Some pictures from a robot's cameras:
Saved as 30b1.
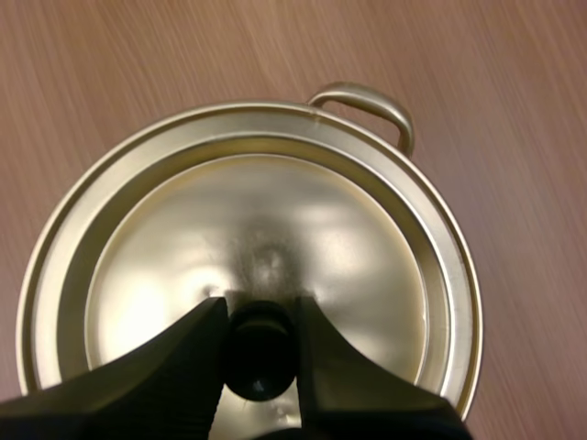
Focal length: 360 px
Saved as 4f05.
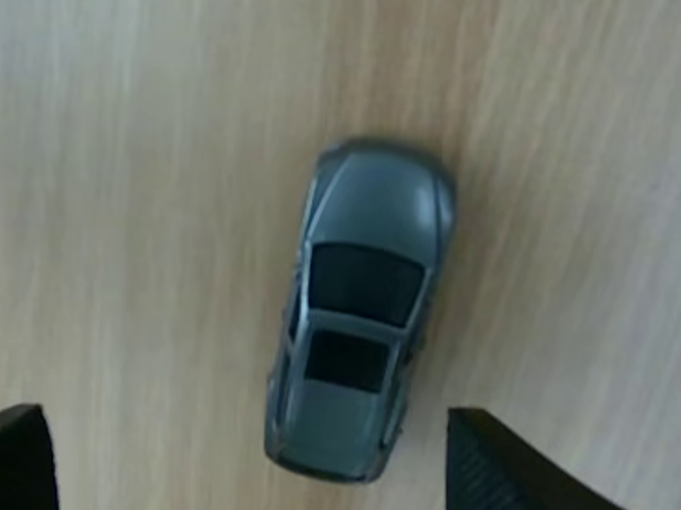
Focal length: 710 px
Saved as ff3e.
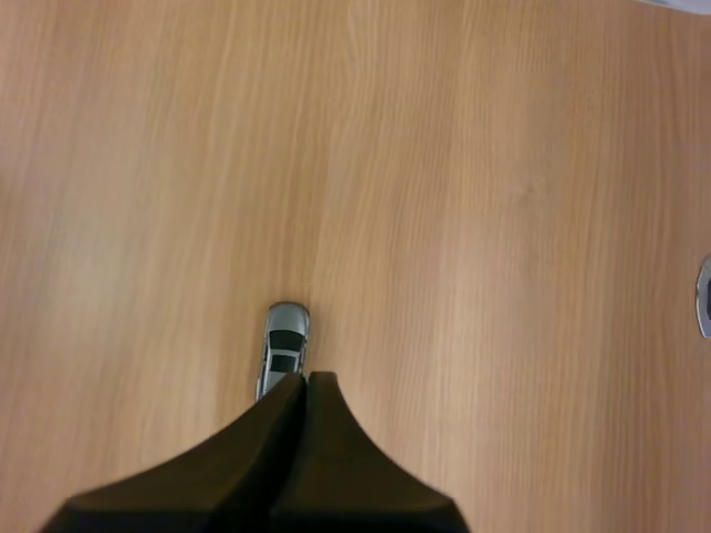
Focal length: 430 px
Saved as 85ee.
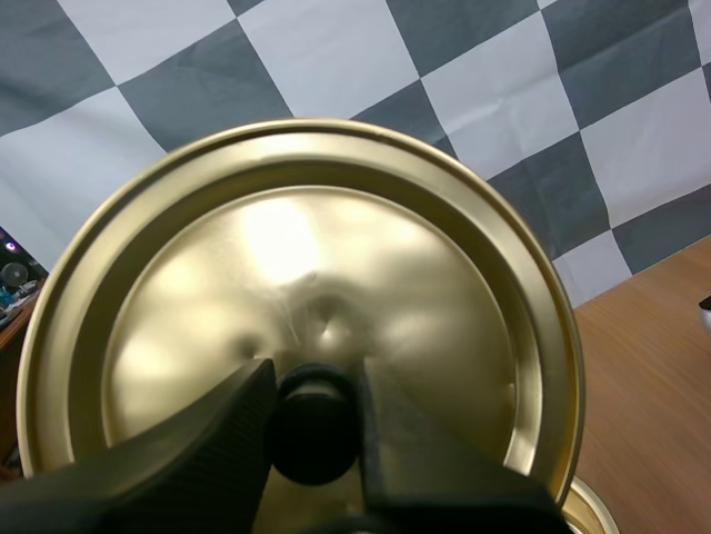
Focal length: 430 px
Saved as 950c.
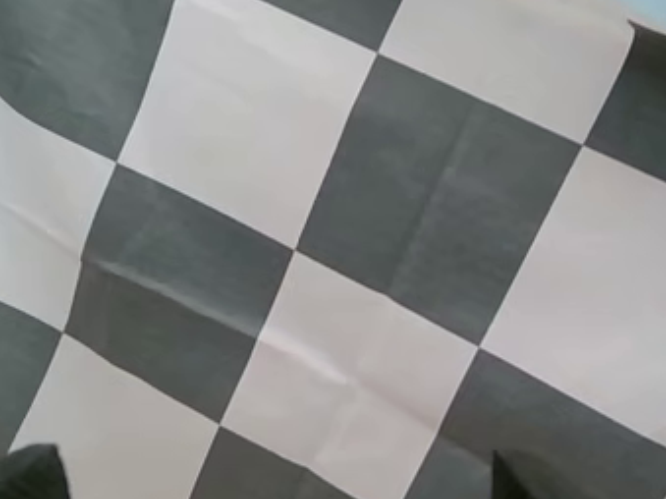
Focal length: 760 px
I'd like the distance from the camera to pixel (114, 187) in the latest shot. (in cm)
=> About 60.3 cm.
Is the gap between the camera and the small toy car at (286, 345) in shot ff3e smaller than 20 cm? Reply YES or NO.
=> NO.
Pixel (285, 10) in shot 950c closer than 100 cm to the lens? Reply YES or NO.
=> YES.
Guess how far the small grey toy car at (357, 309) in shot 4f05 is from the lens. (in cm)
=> About 12.4 cm.
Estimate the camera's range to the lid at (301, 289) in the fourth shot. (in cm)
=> About 14.4 cm.
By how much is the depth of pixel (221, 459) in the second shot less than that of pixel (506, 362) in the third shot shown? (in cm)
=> 13.2 cm.
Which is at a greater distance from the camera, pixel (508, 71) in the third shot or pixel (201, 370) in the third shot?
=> Pixel (508, 71) in the third shot.
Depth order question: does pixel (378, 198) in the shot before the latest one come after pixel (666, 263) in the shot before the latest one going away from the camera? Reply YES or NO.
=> NO.
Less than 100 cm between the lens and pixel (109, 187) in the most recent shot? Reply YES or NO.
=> YES.
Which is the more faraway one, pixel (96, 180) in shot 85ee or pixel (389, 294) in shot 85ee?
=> Pixel (96, 180) in shot 85ee.
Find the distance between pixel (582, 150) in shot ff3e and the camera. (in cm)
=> About 31.4 cm.
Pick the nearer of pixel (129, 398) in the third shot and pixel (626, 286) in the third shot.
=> Pixel (129, 398) in the third shot.
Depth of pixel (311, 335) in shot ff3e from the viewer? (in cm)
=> About 27.6 cm.
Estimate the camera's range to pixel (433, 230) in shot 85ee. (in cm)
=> About 15.2 cm.
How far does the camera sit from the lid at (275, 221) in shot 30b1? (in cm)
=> About 14.4 cm.
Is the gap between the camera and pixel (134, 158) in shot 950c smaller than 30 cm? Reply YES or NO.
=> NO.
